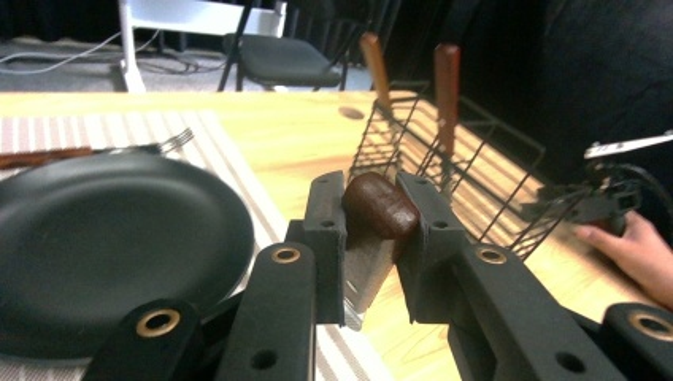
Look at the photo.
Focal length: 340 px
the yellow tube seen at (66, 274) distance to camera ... not in this picture
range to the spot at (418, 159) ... 55.5 centimetres
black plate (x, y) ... (103, 238)
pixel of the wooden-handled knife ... (380, 208)
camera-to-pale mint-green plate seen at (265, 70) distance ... not visible
